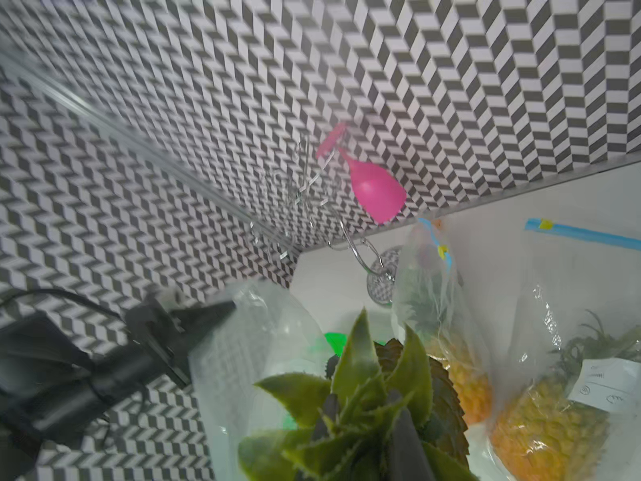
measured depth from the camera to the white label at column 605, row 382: 251 mm
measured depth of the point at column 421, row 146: 528 mm
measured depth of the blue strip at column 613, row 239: 356 mm
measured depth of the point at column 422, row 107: 464 mm
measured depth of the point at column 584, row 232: 377 mm
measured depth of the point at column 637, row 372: 258 mm
